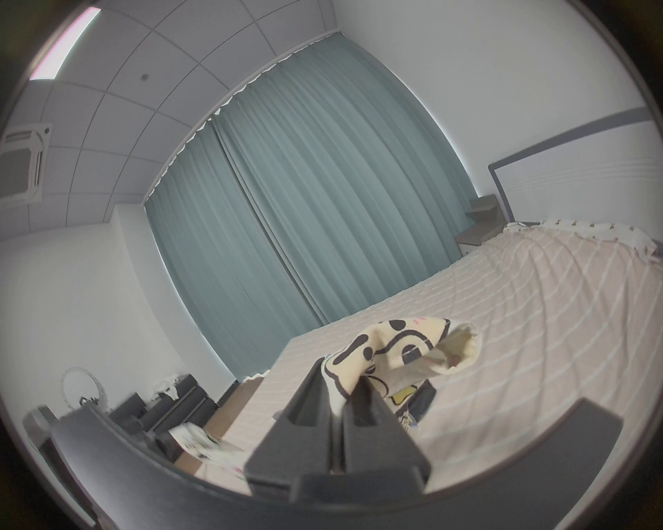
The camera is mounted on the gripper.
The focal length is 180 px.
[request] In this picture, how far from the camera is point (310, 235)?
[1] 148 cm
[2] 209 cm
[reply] [1]
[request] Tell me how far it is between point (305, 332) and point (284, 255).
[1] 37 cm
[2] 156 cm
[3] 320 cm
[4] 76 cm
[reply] [4]
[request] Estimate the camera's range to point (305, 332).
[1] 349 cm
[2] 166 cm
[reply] [2]
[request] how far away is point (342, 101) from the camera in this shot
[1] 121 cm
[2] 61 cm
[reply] [1]
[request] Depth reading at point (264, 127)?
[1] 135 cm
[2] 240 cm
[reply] [1]
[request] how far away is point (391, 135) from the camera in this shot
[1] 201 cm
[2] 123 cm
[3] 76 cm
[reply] [2]
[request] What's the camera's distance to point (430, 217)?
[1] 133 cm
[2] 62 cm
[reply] [1]
